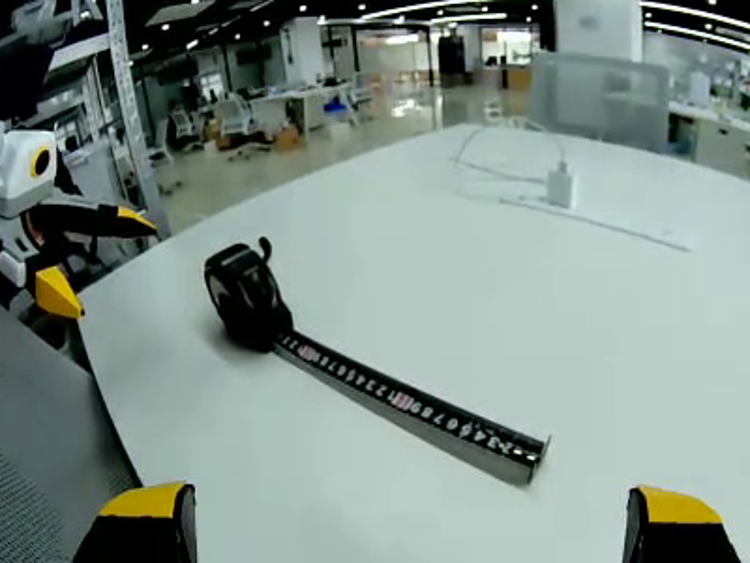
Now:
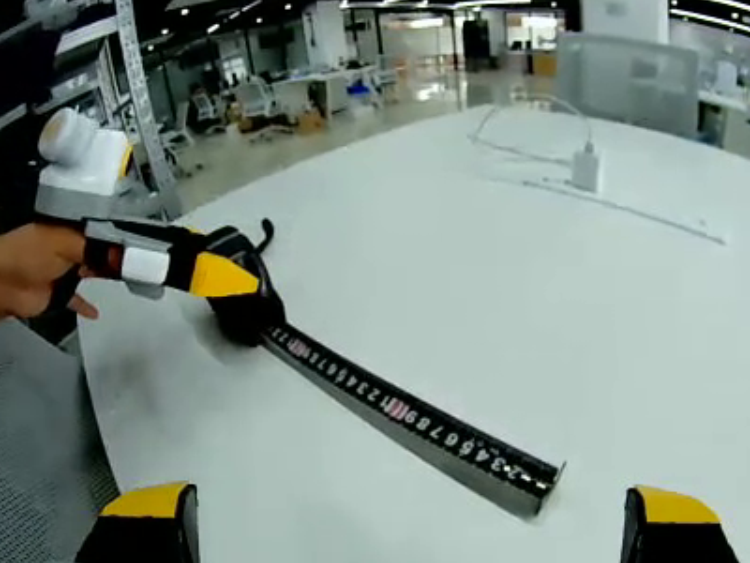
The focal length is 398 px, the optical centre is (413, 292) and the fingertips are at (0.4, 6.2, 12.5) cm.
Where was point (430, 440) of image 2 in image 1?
[433, 425]
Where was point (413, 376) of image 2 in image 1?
[414, 373]
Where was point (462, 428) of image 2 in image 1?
[461, 414]
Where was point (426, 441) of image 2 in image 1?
[430, 426]
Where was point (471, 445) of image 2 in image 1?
[470, 427]
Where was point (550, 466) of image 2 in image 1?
[537, 441]
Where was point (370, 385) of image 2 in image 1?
[377, 382]
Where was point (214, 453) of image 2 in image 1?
[224, 451]
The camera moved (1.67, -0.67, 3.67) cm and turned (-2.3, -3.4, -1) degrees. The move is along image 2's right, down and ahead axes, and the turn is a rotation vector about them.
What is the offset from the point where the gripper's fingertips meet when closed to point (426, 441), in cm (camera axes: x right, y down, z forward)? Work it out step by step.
Match in image 1: (430, 426)
Lens distortion: small
Corrected for the turn = (430, 426) rotated by (2.3, 3.4, 1) degrees = (451, 409)
Shift in y = 409 - 441 = -32 px
Pixels from centre = 409 - 292 = 117 px
Depth = (focal length · move down - pixels from centre · move ahead) / shift = (398 · (-0.67) - 117 · 3.67) / (-32) = (-266.66 - 429.39) / (-32) = -696.05 / (-32) = 21.8 cm
Right of the camera ≈ 0.8 cm
Down from the camera ≈ 8.6 cm
Offset = (right, down, depth) - fingertips = (0.8, 8.6, 21.8) - (0.4, 6.2, 12.5) = (0.4, 2.4, 9.3) cm
Between the fingers? no
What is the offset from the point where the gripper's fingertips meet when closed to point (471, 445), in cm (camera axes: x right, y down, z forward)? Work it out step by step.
Match in image 1: (470, 427)
Lens distortion: too large to triangulate
Depth ≈ 20.4 cm
Right of the camera ≈ 3.2 cm
Down from the camera ≈ 8.3 cm
Offset = (right, down, depth) - fingertips = (3.2, 8.3, 20.4) - (0.4, 6.2, 12.5) = (2.8, 2.1, 7.9) cm
Between the fingers? no
